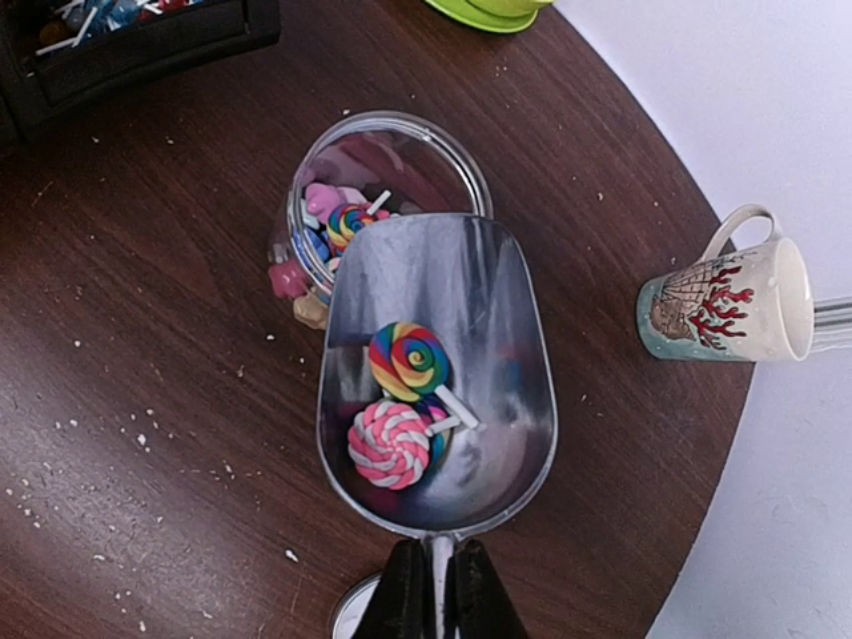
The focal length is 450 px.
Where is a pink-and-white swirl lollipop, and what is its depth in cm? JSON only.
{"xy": [389, 435], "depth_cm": 10.8}
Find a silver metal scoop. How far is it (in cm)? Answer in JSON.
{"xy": [445, 272], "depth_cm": 13.1}
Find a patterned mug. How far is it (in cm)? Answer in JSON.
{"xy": [740, 305], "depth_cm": 26.9}
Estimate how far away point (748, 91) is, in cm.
34.2
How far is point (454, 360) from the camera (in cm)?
12.3
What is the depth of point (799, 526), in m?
0.341
